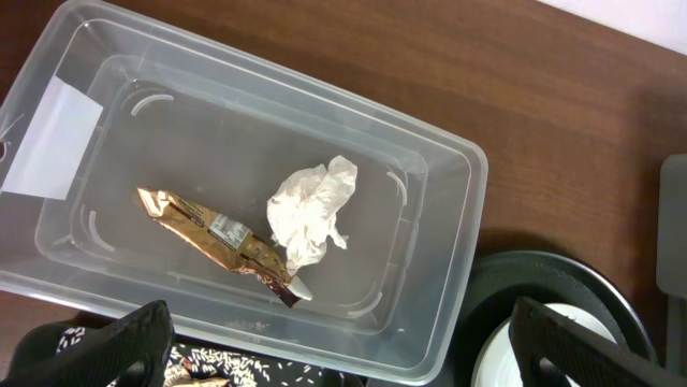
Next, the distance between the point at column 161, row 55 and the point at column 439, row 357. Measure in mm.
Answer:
~314 mm.
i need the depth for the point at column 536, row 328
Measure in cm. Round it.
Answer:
~8 cm.
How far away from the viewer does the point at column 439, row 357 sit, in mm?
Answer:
~250 mm.
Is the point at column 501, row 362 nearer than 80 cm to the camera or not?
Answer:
Yes.
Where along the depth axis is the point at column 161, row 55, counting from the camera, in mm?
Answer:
~276 mm.
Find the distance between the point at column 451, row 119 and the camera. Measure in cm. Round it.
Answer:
~39 cm.
